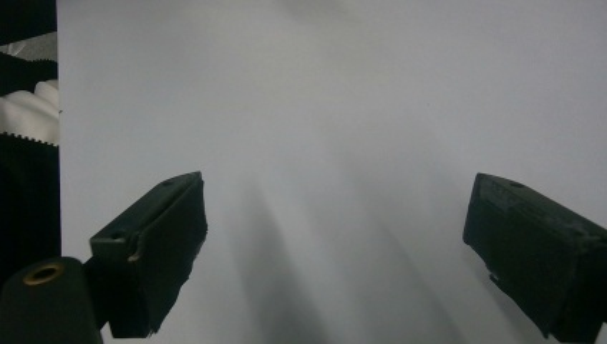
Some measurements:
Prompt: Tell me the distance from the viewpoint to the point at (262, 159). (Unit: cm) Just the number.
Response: 15.9

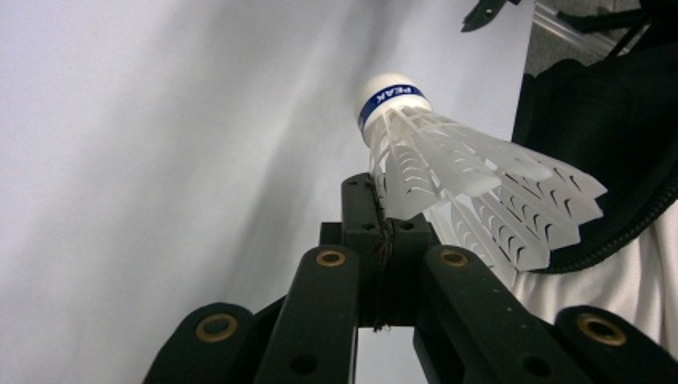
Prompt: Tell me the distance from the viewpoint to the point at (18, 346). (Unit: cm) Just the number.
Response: 15.0

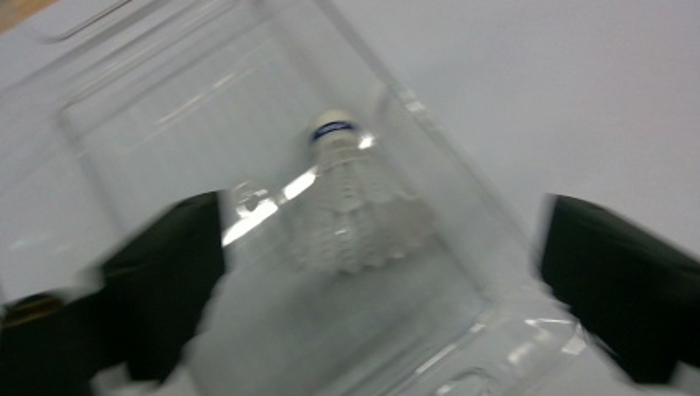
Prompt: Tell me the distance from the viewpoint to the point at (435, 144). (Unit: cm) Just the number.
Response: 20.1

